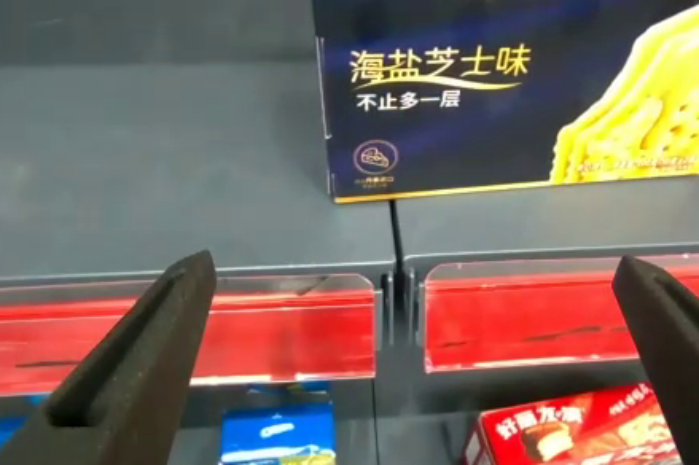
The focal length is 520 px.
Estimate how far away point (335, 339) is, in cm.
20.5
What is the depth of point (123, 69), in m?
0.262
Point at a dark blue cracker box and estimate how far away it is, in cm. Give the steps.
Pixel: (279, 462)
Opposite edges: (219, 457), (334, 447)
Apparent size = sqrt((334 - 219)^2 + (457 - 447)^2) = 115 px
Actual size ≈ 9.4 cm
Distance = focal length * actual size / apparent size = 520 * 9.4 / 115 = 42.5 cm
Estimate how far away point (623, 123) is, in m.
0.197
